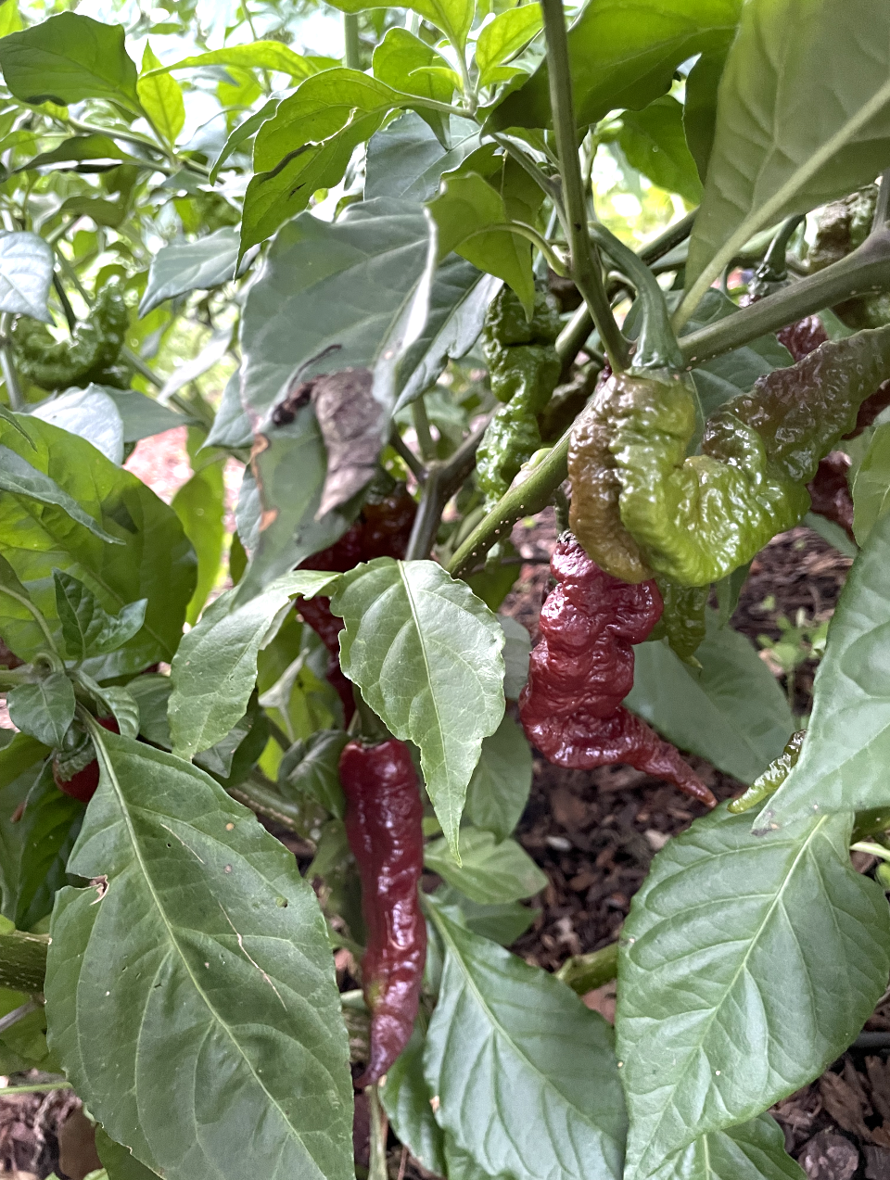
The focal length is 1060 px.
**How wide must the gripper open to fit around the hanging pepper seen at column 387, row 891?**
2.1 centimetres

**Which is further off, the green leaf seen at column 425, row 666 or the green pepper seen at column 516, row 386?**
The green pepper

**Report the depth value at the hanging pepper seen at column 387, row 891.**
41.8 centimetres

